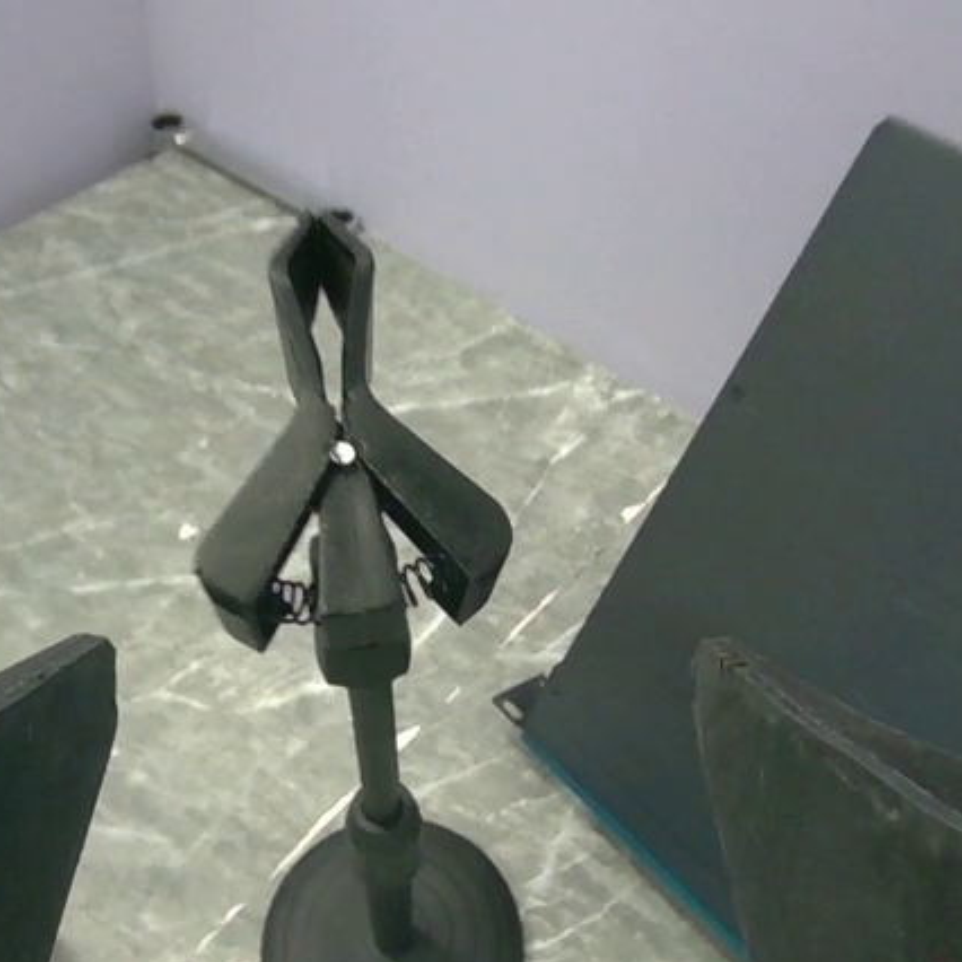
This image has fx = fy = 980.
To get to the clip at pixel (333, 484), what vertical direction in the photo does the stand at pixel (389, 936) need to move in? Up.
would the clip at pixel (333, 484) travel farther from the camera or closer to it on its way to the stand at pixel (389, 936)? Farther.
Horizontally, is the stand at pixel (389, 936) on the left of the gripper? Answer yes or no. Yes.
Along the image's horizontal axis, which side of the jaws does the clip at pixel (333, 484) fall on? Left.
